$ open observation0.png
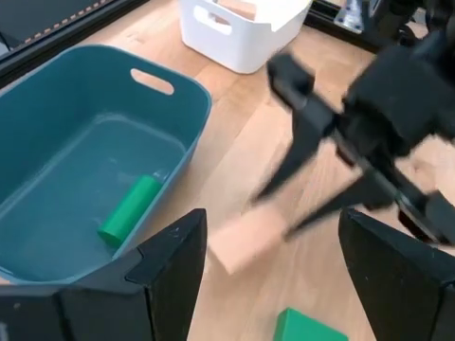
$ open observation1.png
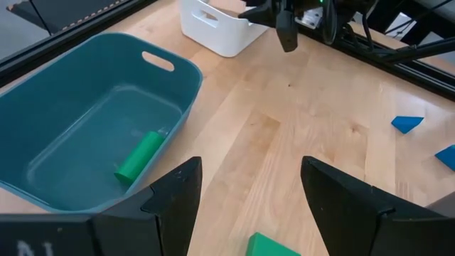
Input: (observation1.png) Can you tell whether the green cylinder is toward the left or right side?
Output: Left
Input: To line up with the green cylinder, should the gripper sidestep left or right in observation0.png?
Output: Left
